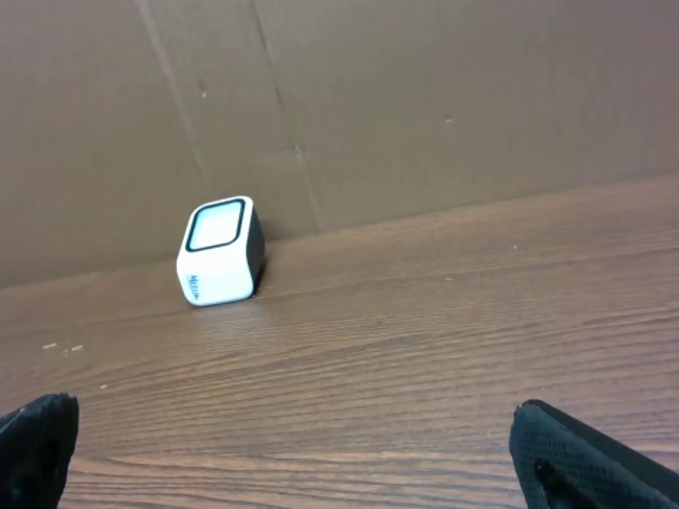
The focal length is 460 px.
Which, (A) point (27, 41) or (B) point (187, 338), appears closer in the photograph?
(B) point (187, 338)

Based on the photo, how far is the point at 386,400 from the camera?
34.8cm

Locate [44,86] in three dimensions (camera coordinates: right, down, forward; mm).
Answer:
(-434, -247, 631)

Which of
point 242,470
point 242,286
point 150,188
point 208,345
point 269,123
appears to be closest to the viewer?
point 242,470

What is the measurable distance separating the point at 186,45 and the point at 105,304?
0.373 meters

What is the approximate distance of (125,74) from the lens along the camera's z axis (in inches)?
23.82

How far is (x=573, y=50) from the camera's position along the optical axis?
0.532 meters

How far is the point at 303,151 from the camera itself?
626mm

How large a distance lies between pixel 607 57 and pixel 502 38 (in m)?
0.113

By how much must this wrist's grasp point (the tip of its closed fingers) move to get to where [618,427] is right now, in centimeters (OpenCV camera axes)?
(17.5, 6.9, 19.5)

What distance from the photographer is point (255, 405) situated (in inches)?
14.70

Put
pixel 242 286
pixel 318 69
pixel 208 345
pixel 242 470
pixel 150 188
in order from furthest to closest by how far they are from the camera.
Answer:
pixel 150 188 → pixel 318 69 → pixel 242 286 → pixel 208 345 → pixel 242 470

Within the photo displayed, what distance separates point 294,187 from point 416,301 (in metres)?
0.281

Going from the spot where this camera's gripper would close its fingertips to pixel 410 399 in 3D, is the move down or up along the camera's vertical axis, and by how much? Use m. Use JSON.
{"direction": "down", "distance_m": 0.072}

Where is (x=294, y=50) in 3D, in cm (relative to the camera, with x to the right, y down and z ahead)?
(-5.6, -25.4, 56.5)

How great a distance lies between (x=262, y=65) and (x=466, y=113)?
0.860 feet

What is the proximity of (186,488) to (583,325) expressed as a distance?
321mm

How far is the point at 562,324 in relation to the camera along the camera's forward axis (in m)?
0.379

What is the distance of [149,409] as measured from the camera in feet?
1.311

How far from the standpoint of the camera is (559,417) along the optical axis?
0.085m

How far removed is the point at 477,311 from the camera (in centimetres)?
41.8

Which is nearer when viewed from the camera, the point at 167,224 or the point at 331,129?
the point at 331,129

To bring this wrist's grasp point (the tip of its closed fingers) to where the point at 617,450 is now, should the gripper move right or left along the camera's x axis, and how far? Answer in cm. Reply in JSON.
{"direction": "right", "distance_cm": 5.1}

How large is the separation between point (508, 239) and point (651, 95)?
23.2 centimetres

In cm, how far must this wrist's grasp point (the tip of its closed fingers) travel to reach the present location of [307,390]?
29.2

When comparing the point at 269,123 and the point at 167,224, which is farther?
the point at 167,224

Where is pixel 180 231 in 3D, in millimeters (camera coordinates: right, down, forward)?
(-256, -37, 717)
